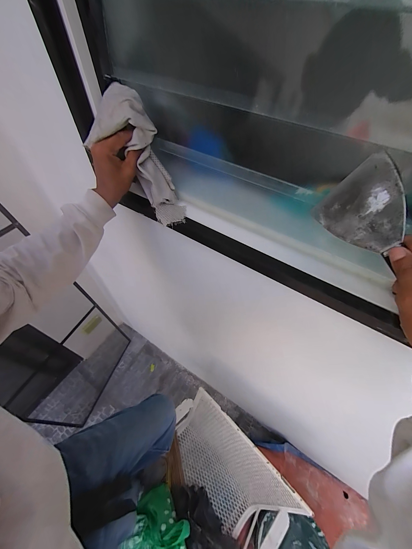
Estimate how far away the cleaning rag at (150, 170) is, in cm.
38.4
